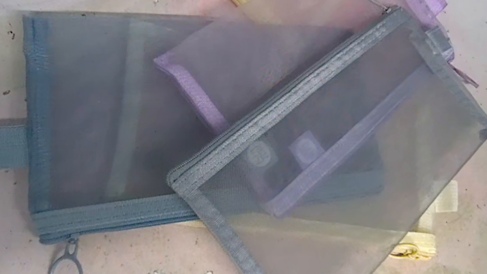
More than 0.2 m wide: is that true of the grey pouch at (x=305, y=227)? nope
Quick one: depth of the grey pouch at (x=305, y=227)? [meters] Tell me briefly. About 0.287 m from the camera.
